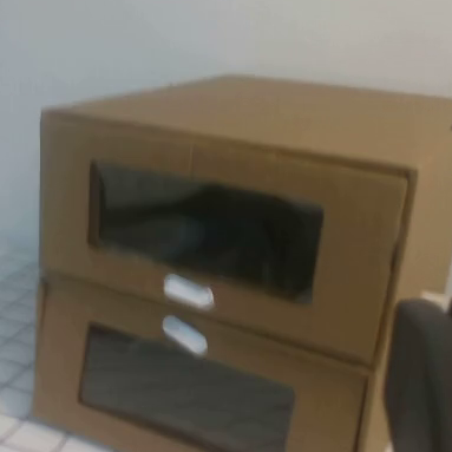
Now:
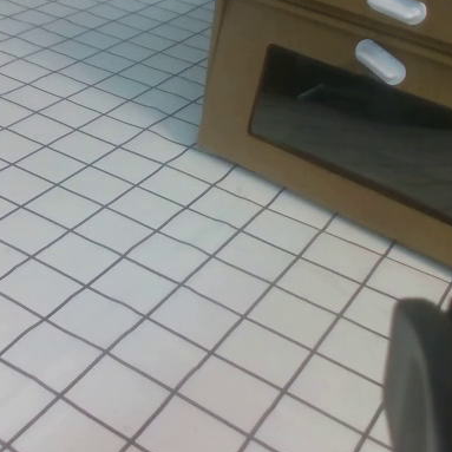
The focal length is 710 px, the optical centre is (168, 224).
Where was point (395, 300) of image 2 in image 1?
out of view
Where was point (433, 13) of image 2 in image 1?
[219, 298]
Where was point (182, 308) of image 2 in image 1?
out of view
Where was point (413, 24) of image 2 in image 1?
[205, 310]
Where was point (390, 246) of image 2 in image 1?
out of view
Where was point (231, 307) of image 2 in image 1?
out of view
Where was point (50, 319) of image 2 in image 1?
out of view
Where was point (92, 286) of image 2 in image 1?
out of view
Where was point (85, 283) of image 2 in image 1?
out of view
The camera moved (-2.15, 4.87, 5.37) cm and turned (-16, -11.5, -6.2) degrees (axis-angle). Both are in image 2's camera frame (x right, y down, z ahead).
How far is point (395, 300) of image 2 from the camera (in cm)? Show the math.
Match in image 1: out of view, so can't triangulate
Depth ≈ 47.3 cm
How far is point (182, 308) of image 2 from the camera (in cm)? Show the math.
Match in image 1: out of view, so can't triangulate
Depth ≈ 45.0 cm
